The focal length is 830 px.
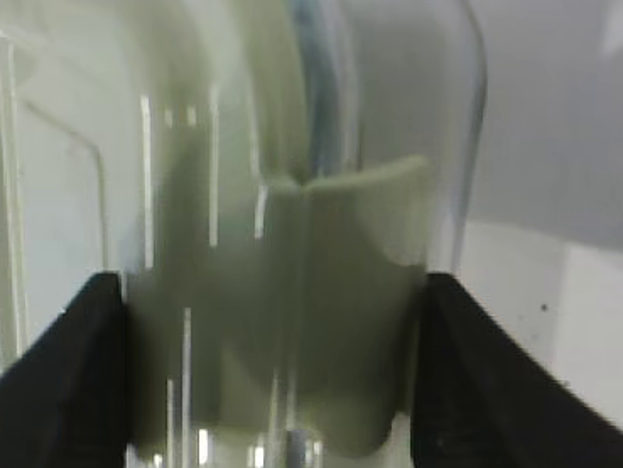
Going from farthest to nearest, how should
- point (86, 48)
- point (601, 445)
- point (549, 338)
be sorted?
point (549, 338) → point (86, 48) → point (601, 445)

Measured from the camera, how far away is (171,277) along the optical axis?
0.336ft

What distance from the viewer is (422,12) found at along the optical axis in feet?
0.46

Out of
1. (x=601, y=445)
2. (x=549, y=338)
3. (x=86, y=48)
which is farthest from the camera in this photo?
(x=549, y=338)

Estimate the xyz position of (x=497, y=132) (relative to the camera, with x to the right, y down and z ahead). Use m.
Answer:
(0.032, -0.018, 0.143)

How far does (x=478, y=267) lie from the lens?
155 mm

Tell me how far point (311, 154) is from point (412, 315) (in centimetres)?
2.8

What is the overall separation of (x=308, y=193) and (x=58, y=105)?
5.2 centimetres

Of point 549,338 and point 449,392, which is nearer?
point 449,392

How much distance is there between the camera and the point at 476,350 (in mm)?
96

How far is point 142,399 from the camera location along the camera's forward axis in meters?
0.11

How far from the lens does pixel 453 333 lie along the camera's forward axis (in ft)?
0.33

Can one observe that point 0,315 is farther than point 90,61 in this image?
Yes

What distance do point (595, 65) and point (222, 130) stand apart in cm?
6.4

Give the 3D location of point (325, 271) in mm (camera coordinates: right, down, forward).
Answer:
(2, 4, 97)

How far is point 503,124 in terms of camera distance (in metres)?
0.14

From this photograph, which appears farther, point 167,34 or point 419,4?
point 419,4

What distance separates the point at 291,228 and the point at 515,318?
2.81 inches

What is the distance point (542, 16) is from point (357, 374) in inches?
2.56

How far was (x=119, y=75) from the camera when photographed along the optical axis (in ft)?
0.33

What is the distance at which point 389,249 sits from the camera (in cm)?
10.2

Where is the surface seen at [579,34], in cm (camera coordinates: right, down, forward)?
(4.1, -3.1, 12.7)
